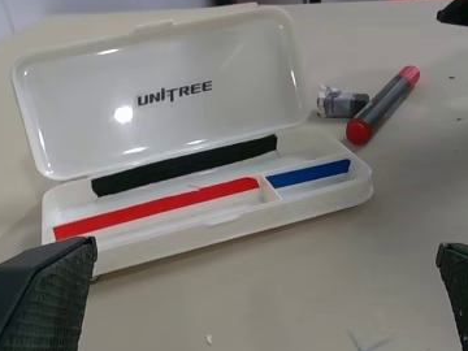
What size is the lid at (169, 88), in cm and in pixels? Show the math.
Real size ≈ 17.9 cm
Opposite edges: (24, 124), (298, 57)
Apparent size = √((298 − 24)² + (124 − 57)²) = 282 px
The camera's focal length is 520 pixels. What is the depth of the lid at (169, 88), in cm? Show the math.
Distance from the camera = focal length × real size / apparent size = 520 × 17.9 / 282 = 33.0 cm
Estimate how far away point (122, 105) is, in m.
0.321
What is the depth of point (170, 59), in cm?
31.8
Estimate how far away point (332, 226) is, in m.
0.284
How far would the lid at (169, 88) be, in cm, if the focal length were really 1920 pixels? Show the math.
Distance from the camera = focal length × real size / apparent size = 1920 × 17.9 / 282 = 121.9 cm
